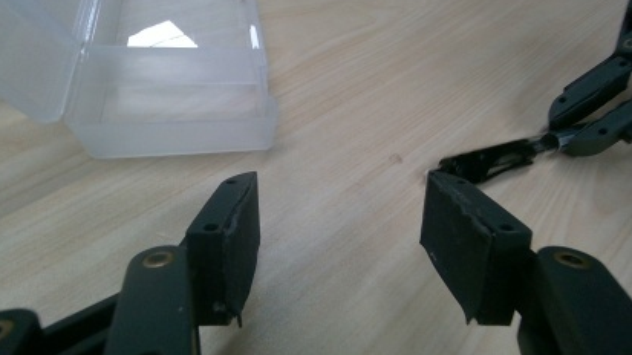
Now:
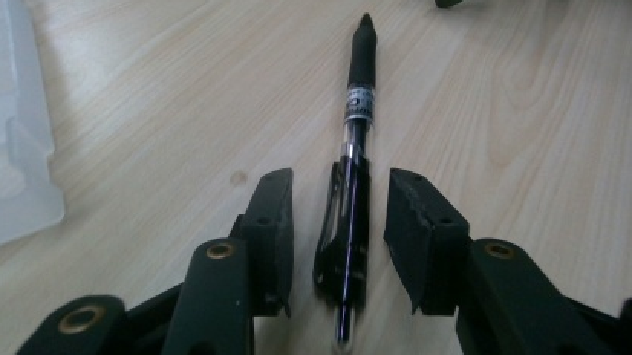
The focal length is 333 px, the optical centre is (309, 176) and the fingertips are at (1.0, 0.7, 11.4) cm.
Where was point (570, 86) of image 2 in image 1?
out of view
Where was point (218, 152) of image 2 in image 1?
[381, 135]
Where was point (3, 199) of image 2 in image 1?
[231, 121]
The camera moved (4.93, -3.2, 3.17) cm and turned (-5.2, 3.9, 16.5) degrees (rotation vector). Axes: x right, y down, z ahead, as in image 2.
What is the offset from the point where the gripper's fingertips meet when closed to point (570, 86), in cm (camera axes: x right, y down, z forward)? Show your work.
Match in image 1: out of view, so can't triangulate
Depth by eye ≈ 16.2 cm
Right of the camera = (x - centre x) * depth / focal length = (570 - 309) * 16.2 / 333 = 12.7 cm
Down from the camera = (y - centre y) * depth / focal length = (86 - 176) * 16.2 / 333 = -4.4 cm
From the fingertips = (right, down, depth) - fingertips = (12.7, -4.4, 16.2) - (1.0, 0.7, 11.4) = (11.7, -5.1, 4.8) cm
Would the fingertips close on that exact spot? no
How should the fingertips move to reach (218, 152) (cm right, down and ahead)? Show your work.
Match in image 1: (381, 135)
Lens distortion: small
Corrected for the turn = (381, 135) rotated by (5.2, -3.9, -16.5) degrees = (340, 89)
Disparity in x = 340 - 218 = 122 px
Pixels from centre = 340 - 309 = 31 px
Depth = (focal length * move right - pixels from centre * move ahead) / disparity = (333 * 4.93 - 31 * 3.17) / 122 = (1641.69 - 98.27) / 122 = 1543.42 / 122 = 12.7 cm
Right of the camera = (x - centre x) * depth / focal length = (218 - 309) * 12.7 / 333 = -3.5 cm
Down from the camera = (y - centre y) * depth / focal length = (152 - 176) * 12.7 / 333 = -0.9 cm
From the fingertips = (right, down, depth) - fingertips = (-3.5, -0.9, 12.7) - (1.0, 0.7, 11.4) = (-4.5, -1.6, 1.3) cm
Would the fingertips close on that exact spot? no
